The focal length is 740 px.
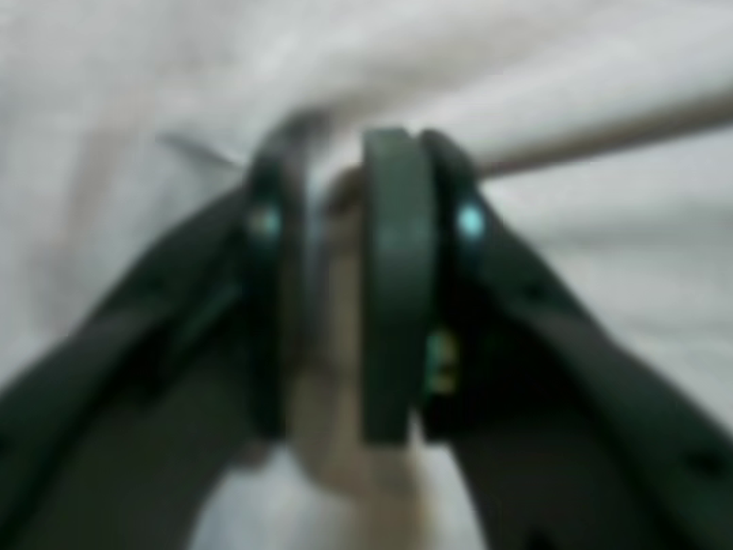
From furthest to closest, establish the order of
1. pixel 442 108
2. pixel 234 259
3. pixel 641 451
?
pixel 442 108 → pixel 234 259 → pixel 641 451

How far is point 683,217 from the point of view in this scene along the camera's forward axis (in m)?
0.144

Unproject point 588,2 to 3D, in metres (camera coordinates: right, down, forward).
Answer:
(0.041, -0.051, 0.136)

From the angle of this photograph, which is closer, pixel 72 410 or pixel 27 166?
pixel 72 410

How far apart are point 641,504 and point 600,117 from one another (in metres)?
0.092

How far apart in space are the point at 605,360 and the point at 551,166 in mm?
66

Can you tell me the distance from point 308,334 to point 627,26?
86 millimetres

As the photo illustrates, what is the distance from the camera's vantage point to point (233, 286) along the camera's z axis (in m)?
0.089

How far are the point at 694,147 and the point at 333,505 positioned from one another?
0.095 m

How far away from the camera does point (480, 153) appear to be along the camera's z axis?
12.9cm

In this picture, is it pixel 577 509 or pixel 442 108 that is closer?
pixel 577 509

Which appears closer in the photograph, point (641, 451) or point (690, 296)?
point (641, 451)

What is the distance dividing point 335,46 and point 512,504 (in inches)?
2.95

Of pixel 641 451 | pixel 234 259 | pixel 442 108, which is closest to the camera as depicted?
pixel 641 451

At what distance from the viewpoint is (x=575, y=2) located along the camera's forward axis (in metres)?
0.135

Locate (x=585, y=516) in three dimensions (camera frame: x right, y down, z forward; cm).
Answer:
(2.0, 2.2, 7.0)

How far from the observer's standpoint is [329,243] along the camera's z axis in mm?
113

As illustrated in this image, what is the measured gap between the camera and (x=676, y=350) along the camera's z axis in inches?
5.65

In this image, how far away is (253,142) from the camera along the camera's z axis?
11.5 centimetres

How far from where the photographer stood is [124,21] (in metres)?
0.109

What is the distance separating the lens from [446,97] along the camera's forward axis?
12.7 centimetres

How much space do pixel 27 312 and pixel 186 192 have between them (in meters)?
0.028

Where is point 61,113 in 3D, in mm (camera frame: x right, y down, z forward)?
(-45, -24, 106)
